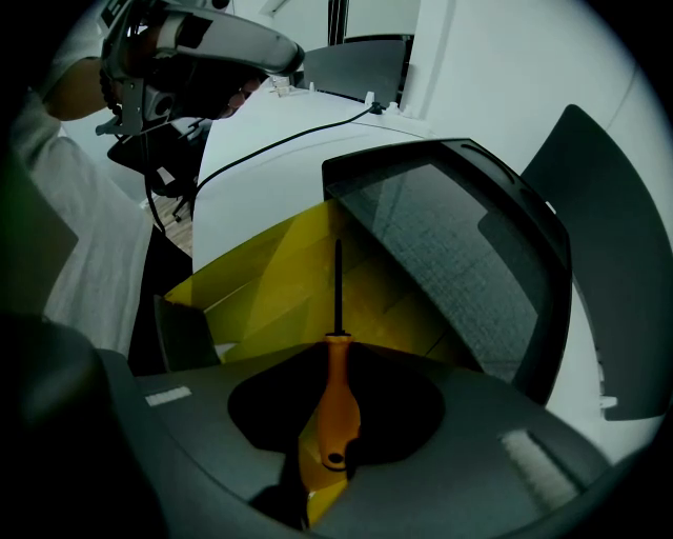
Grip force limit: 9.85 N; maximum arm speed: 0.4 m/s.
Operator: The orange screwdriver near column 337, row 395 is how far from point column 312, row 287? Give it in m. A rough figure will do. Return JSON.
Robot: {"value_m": 0.09}
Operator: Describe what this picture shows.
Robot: A fisheye view shows an orange-handled screwdriver with a dark shaft between the dark parts of a gripper, with a yellow surface, a dark-rimmed bin or tray and a white table beyond it, and a person in a light top on the left.
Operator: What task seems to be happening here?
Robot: A gripper seems to be picking up or putting down a screwdriver.
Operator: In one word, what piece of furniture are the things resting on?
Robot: Table
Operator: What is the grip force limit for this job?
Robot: 9.85 N
